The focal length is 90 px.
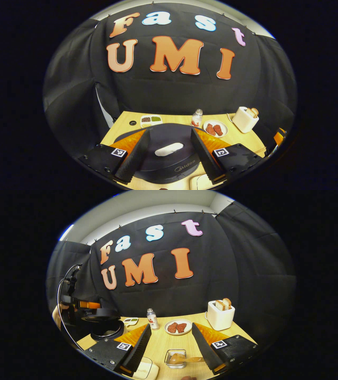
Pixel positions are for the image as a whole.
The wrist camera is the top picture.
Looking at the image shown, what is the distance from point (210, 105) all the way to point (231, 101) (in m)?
0.257

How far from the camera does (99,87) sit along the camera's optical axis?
0.652 metres

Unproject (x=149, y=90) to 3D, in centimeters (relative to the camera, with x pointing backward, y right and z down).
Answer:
(-65.1, -15.3, -3.8)

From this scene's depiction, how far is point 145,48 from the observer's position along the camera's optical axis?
0.499 metres

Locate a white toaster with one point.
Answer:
(245, 119)

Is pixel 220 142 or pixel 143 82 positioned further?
pixel 143 82

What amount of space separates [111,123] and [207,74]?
3.985 ft

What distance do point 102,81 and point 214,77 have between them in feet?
3.336

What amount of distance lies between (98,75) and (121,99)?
14.72 inches

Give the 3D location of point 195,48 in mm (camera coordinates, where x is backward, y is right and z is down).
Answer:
(-489, 178, -362)

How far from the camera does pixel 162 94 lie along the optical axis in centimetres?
66.1

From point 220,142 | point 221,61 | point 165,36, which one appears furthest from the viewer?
point 221,61

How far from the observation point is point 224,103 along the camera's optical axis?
684 millimetres

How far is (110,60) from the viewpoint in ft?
1.759

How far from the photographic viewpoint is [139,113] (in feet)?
2.210

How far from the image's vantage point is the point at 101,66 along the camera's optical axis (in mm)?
562

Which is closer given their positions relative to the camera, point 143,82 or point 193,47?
point 193,47

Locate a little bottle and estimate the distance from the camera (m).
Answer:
[197,117], 0.434 m

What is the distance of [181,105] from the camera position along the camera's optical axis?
0.701 meters

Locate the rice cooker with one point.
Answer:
[169,156]
